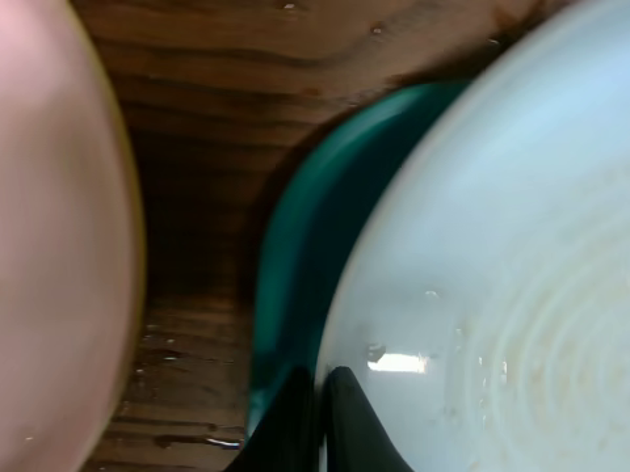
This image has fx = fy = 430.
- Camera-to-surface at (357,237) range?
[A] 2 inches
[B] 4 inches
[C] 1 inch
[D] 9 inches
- B
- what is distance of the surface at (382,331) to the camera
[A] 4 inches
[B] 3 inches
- A
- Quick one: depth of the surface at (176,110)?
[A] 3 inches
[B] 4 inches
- B
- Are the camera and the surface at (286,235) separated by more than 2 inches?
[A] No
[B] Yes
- B
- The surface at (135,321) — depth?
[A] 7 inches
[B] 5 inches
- B
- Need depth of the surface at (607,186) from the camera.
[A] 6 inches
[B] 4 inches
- B
